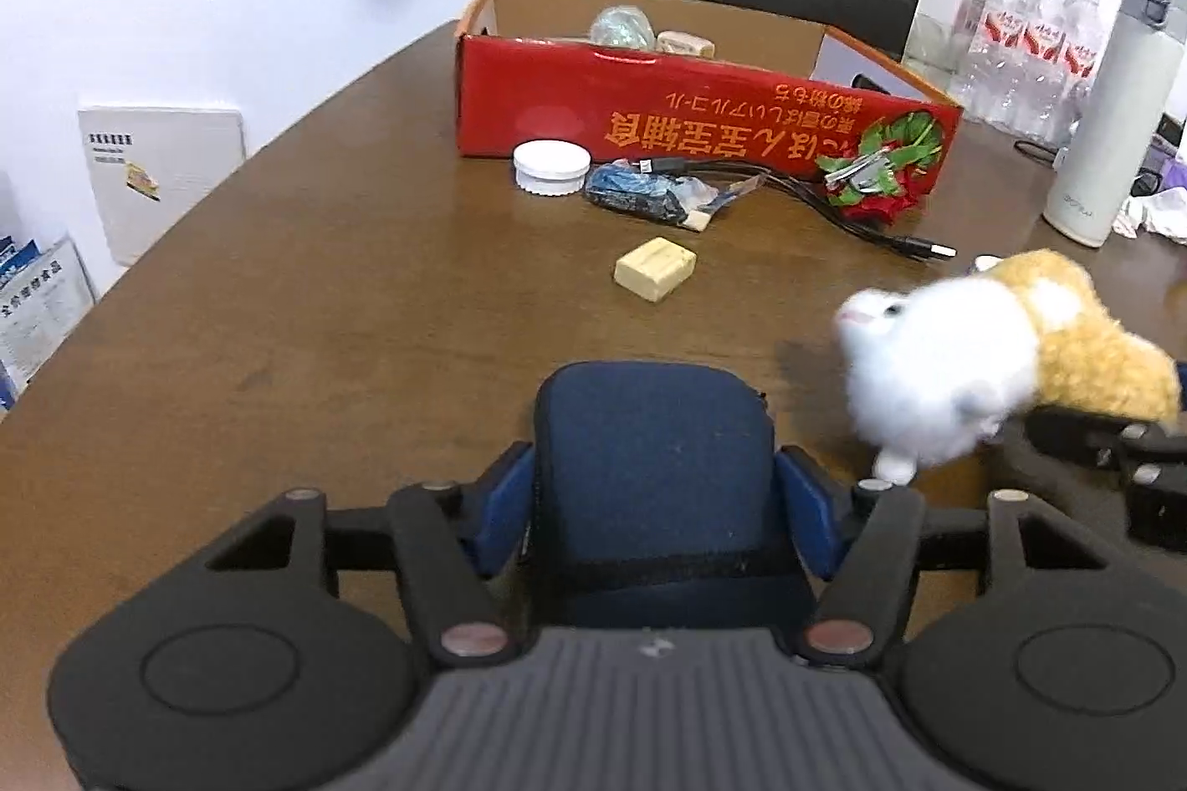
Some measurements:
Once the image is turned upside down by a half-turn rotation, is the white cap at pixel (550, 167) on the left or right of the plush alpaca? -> right
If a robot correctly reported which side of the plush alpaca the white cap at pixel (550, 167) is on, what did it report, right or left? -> left
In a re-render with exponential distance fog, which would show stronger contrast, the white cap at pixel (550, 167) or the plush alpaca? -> the plush alpaca
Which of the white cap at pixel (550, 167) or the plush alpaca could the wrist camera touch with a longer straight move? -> the white cap
